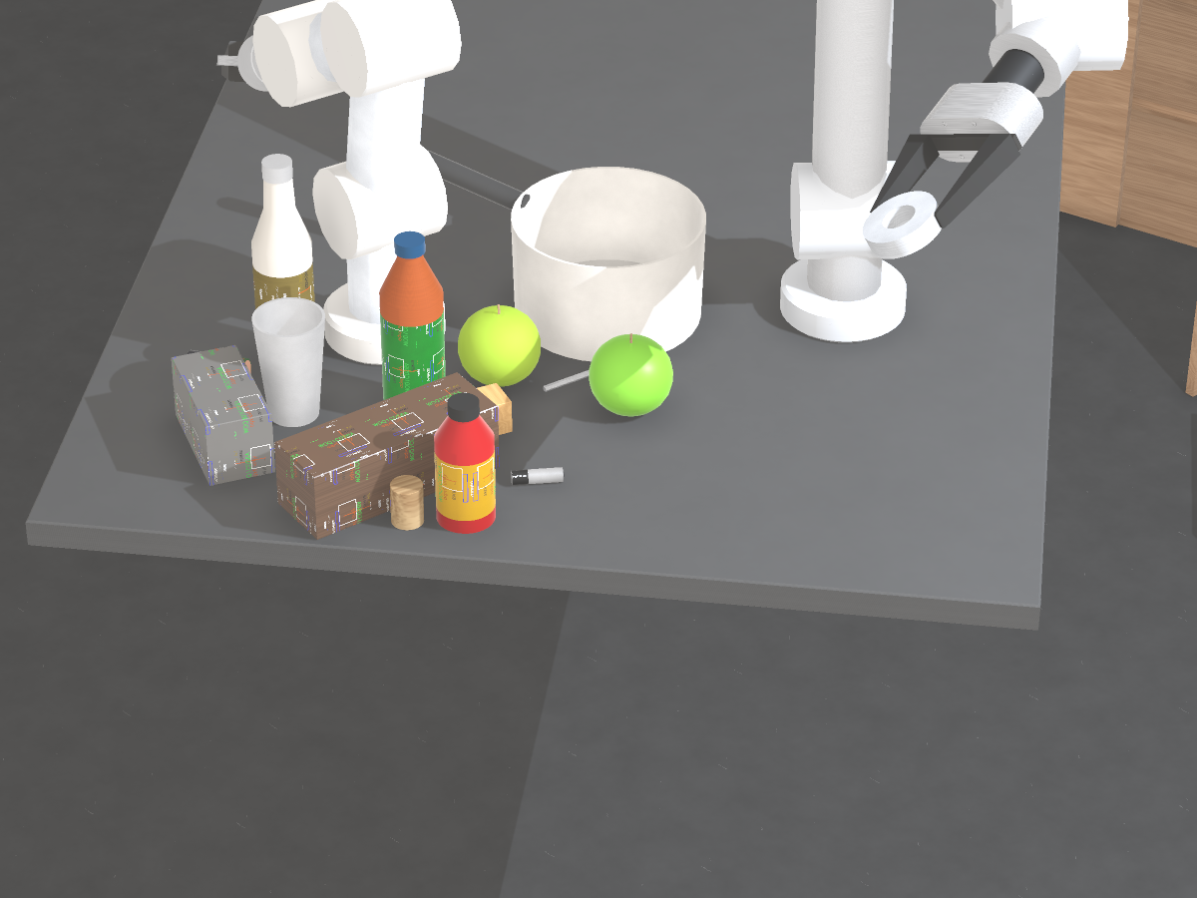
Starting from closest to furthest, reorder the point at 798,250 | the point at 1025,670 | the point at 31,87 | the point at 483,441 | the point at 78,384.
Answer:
the point at 483,441
the point at 798,250
the point at 1025,670
the point at 78,384
the point at 31,87

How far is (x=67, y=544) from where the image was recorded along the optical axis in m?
3.315

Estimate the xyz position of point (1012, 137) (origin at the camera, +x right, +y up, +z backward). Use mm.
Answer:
(371, 279, -3107)

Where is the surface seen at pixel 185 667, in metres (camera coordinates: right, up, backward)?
(-0.525, -0.276, -4.398)

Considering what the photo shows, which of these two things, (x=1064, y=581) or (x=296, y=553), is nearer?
(x=296, y=553)

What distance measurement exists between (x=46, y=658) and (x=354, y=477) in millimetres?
1258

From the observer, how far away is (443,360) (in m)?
3.416

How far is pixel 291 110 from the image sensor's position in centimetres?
395.2

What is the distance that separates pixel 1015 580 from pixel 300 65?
2.823 ft

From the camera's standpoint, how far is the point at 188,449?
3.403 m

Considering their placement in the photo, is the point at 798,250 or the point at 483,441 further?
the point at 798,250

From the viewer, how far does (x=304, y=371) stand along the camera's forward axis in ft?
11.136

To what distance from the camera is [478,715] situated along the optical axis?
4.321m

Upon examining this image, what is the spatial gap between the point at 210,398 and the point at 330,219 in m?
0.242

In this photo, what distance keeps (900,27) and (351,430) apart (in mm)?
1119

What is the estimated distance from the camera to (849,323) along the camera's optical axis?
3545 mm

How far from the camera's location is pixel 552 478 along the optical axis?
3.351 m
